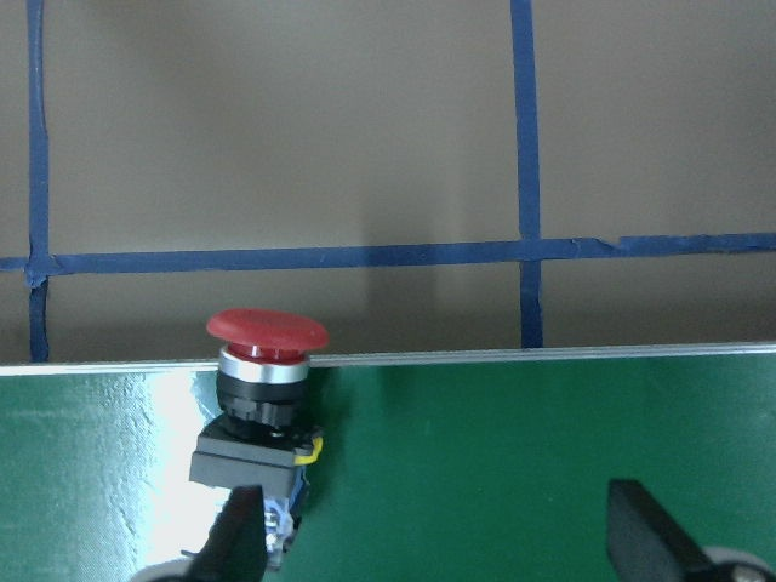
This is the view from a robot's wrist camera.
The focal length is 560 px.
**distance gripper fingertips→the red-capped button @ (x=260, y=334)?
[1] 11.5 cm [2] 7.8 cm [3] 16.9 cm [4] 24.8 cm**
[2] 7.8 cm

